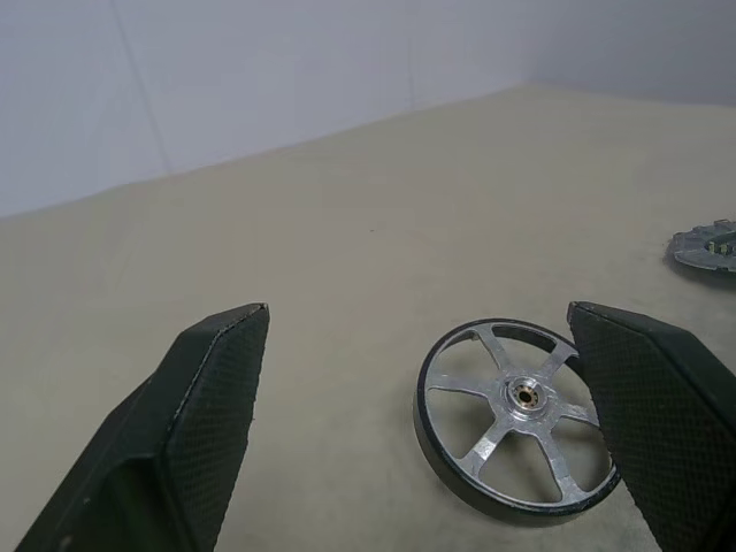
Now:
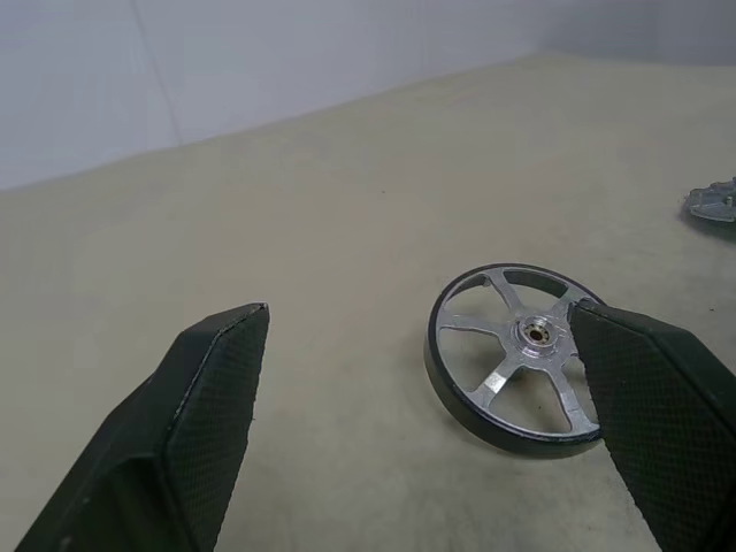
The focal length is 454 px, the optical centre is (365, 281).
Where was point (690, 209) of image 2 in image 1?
[674, 255]
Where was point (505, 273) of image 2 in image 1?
[494, 328]
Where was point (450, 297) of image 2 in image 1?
[439, 355]
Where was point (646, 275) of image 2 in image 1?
hidden
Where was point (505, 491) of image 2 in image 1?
out of view
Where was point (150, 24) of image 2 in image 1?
[140, 58]
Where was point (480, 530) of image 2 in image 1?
out of view
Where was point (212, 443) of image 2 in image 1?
on the gripper
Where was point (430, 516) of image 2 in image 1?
out of view
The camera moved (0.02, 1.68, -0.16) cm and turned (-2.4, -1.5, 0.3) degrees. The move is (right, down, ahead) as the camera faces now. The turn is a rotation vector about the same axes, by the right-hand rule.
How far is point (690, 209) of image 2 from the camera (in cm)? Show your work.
Match in image 1: (674, 255)
Lens distortion: too large to triangulate
Depth by eye ~ 30.2 cm
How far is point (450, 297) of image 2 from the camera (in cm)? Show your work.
Match in image 1: (439, 355)
Lens distortion: small
Corrected for the turn = (439, 355) rotated by (2.4, 1.5, -0.3) degrees = (451, 335)
Shift in y = 335 - 297 = 38 px
Pixels from centre = 335 - 281 = 54 px
Depth = (focal length * move down - pixels from centre * move ahead) / shift = (454 * 1.68 - 54 * (-0.16)) / 38 = (762.72 - (-8.64)) / 38 = 771.36 / 38 = 20.3 cm
